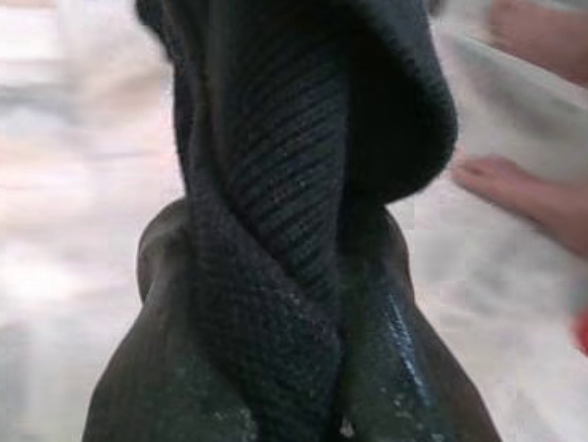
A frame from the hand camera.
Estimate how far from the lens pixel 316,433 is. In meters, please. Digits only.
0.056
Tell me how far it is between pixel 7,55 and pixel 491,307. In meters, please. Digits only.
0.733
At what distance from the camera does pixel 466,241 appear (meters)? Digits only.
0.916
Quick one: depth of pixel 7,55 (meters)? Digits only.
0.833
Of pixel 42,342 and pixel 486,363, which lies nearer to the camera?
pixel 42,342
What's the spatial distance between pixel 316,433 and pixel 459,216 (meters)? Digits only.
0.905
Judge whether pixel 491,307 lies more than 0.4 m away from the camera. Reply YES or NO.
YES
